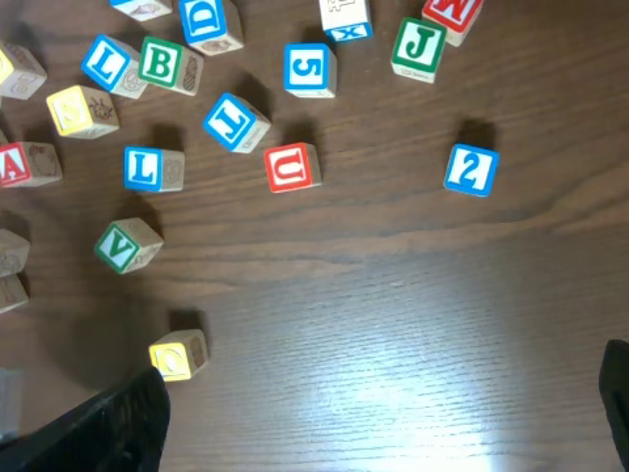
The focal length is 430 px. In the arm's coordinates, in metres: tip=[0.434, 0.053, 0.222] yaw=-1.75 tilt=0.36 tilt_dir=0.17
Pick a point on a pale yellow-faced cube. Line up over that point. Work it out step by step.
Pale yellow-faced cube: at (80, 105)
Going straight down, the gripper lands at: (410, 254)
Offset right in the image ≈ -0.239 m
Offset up in the image ≈ 0.108 m
Image right, in the arm's axes = (cos(yaw), sin(yaw)) = (cos(-1.75), sin(-1.75)) = (-0.178, -0.984)
Image up, in the arm's axes = (-sin(yaw), cos(yaw)) = (0.984, -0.178)
Move = offset right × image right + offset up × image up = -0.239 × (-0.178, -0.984) + 0.108 × (0.984, -0.178) = (0.149, 0.216) m
New position = tip + move = (0.434, 0.053) + (0.149, 0.216) = (0.583, 0.269) m
Length of the move = √(0.149² + 0.216²) = 0.262 m
Lined up before the move (within 0.02 m)? 0.262 ≥ 0.02, so no
